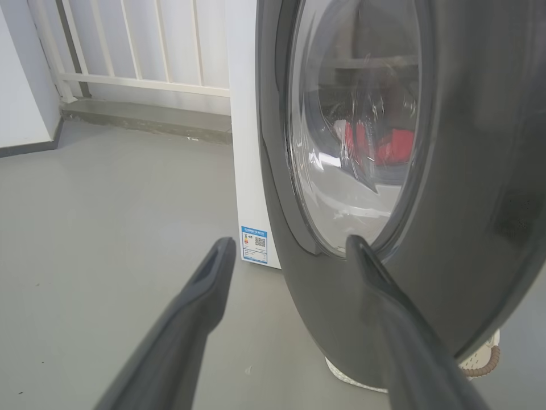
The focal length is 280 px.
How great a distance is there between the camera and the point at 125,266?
2.471ft

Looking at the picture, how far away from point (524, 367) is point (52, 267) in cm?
114.7

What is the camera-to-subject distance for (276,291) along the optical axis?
0.679 metres

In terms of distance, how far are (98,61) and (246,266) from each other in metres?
1.553

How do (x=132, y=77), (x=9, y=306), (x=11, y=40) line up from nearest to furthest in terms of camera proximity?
(x=9, y=306) → (x=11, y=40) → (x=132, y=77)

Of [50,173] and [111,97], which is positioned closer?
[50,173]

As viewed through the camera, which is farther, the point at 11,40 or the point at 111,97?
the point at 111,97

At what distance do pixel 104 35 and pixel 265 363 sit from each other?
174.2 centimetres

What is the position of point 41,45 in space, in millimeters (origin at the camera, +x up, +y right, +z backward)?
(858, -1244, -1536)

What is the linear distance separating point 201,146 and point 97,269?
0.846 m

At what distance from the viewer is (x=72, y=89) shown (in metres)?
1.734

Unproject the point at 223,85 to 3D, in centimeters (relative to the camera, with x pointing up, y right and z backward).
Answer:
(59.7, -24.6, -142.4)

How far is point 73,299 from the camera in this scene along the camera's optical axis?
0.660m

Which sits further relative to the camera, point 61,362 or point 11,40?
point 11,40

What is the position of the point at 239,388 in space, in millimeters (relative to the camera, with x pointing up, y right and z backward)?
(-338, -61, -491)

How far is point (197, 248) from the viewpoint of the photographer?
808mm

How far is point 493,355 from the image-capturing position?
15.33 inches

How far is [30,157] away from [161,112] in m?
0.657

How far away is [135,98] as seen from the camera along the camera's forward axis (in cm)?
168.4

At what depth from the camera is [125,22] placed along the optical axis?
54.50 inches

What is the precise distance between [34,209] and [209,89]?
902mm

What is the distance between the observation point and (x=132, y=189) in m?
1.096

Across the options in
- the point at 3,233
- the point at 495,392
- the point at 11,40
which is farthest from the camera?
the point at 11,40
